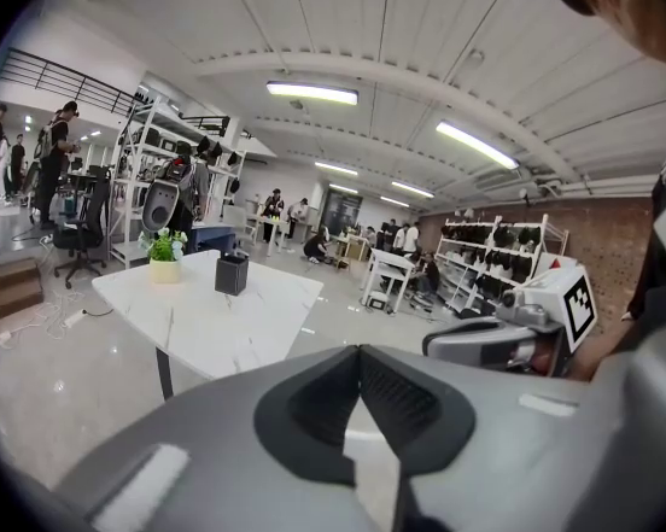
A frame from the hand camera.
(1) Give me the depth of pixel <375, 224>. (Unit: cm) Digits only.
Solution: 484.1
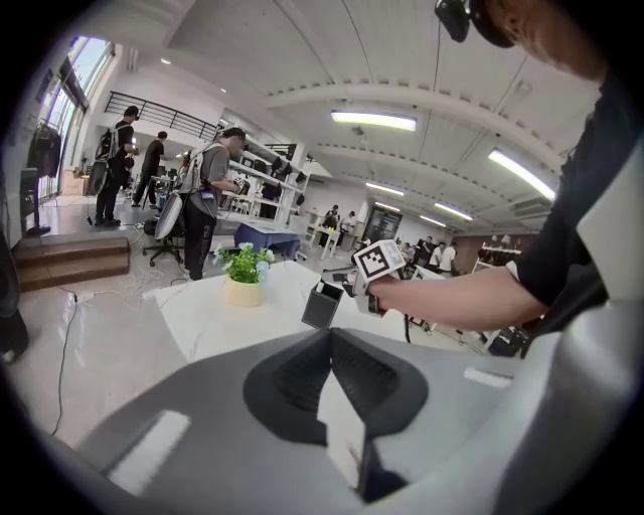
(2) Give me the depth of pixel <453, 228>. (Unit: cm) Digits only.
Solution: 428.9
